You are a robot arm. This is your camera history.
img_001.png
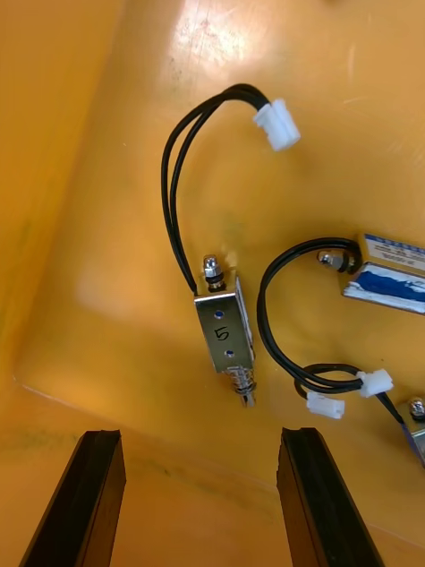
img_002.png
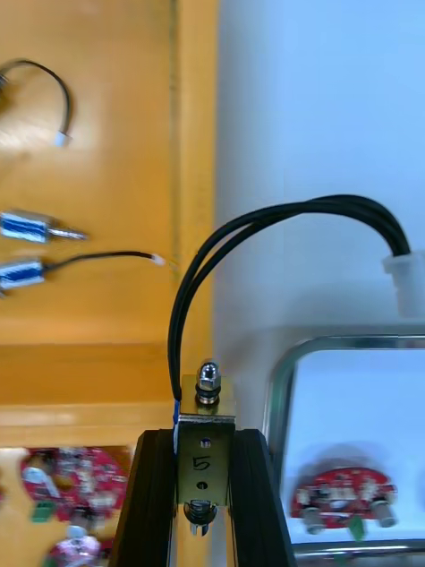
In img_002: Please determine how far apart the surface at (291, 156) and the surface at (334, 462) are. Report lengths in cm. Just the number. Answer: 26.0
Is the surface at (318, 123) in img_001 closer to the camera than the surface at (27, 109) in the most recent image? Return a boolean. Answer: True
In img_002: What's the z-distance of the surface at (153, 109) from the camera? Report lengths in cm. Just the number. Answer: 21.4
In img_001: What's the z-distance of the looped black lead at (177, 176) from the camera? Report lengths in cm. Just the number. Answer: 9.8
